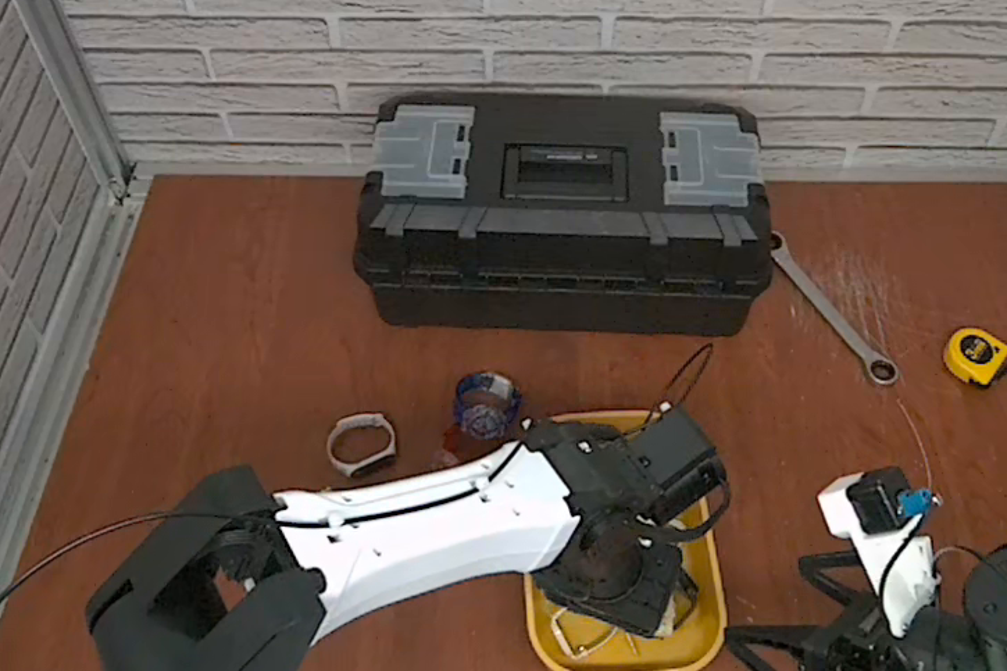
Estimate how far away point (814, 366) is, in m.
1.06
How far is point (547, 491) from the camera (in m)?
0.59
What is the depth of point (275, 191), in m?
1.22
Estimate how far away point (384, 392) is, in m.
1.04
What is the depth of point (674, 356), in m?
1.06
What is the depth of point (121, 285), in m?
1.13
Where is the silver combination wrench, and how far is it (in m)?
(881, 370), 1.054 m
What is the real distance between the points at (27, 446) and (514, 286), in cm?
54.1
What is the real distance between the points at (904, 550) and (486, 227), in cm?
51.4
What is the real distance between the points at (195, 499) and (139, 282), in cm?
71.5
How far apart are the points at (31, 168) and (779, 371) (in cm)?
83.1
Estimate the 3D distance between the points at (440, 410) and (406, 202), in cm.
21.8
